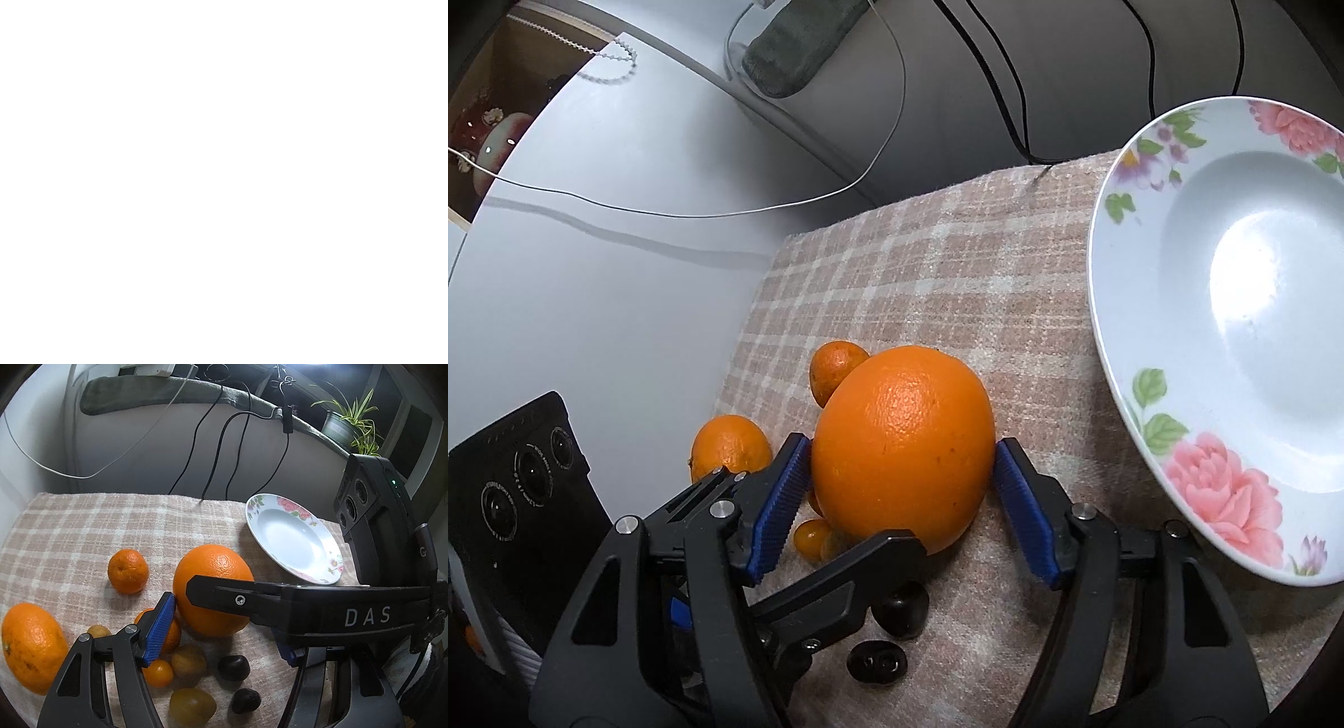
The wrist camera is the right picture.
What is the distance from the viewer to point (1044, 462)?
114 mm

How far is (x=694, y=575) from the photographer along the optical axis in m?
0.05

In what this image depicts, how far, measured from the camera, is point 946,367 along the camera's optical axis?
113mm

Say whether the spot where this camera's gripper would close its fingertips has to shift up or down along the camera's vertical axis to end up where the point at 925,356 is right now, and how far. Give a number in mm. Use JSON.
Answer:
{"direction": "up", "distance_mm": 36}

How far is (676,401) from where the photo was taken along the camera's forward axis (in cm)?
32.1

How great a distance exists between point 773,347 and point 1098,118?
0.36 m

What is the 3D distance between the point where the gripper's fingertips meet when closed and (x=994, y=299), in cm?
8.1

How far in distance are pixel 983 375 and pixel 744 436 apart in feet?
0.53

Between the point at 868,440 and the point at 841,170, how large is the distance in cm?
44.2

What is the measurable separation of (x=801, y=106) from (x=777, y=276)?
0.705 feet

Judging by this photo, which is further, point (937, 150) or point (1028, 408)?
point (937, 150)

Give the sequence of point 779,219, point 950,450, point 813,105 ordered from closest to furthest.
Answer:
point 950,450 → point 813,105 → point 779,219

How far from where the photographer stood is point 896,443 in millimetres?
96

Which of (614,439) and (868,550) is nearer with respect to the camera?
(868,550)

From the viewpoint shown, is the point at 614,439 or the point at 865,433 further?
the point at 614,439

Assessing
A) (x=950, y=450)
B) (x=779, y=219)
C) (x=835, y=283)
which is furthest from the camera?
(x=779, y=219)

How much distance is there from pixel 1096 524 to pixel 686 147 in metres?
0.46

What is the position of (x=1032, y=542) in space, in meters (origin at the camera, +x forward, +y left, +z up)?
(0.072, -0.033, -0.047)

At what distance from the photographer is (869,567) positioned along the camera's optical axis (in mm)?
73

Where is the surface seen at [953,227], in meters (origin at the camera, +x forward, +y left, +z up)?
(0.192, -0.032, 0.075)

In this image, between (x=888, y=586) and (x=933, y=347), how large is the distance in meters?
0.12

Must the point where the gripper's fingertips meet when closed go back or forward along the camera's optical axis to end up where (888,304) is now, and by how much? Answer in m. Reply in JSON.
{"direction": "forward", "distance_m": 0.075}

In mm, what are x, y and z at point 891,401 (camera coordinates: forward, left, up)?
(103, 2, -14)

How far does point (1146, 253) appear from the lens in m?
0.09

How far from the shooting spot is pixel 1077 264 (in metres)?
0.13

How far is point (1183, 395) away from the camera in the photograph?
0.236 ft

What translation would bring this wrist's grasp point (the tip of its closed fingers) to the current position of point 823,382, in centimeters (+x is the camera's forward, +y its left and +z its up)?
(4.5, 4.0, 2.2)
